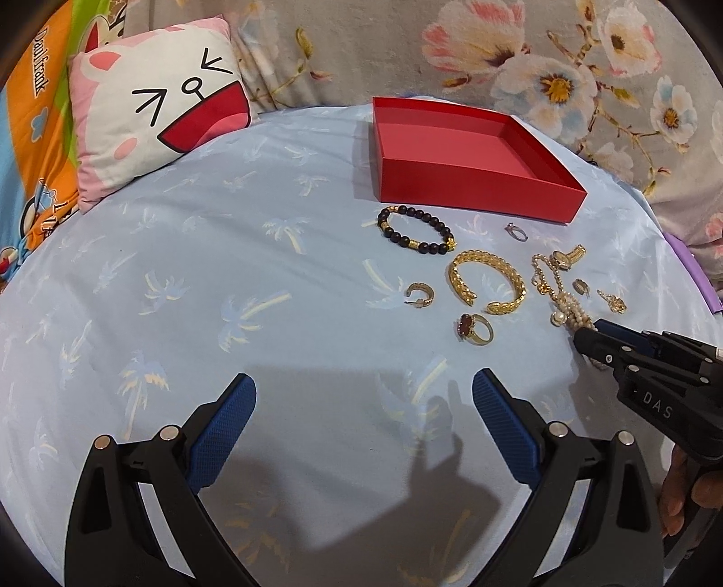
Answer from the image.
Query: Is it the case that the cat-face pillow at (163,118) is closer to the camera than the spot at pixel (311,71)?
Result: yes
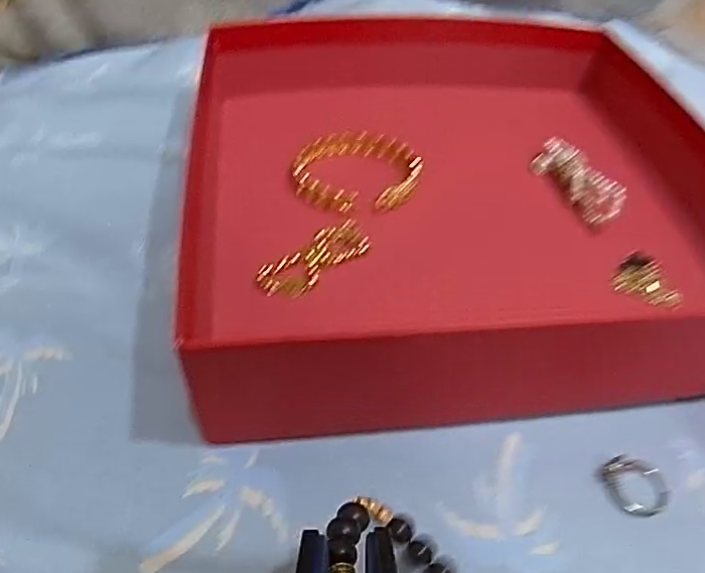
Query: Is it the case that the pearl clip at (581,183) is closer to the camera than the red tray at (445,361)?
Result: no
